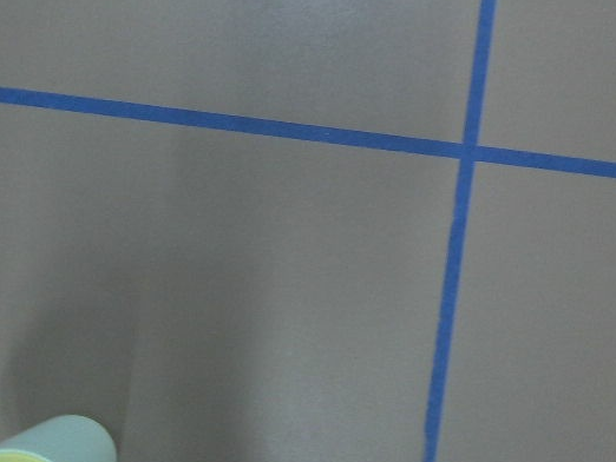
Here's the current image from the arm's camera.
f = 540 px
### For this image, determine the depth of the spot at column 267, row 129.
13.8 in.

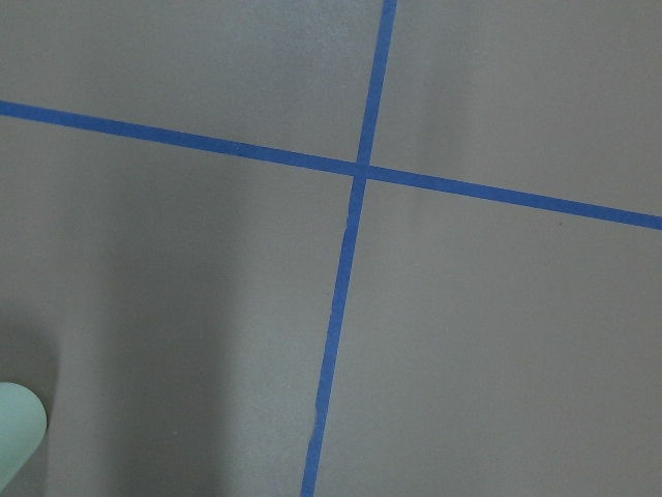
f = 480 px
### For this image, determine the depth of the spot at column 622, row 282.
14.8 in.

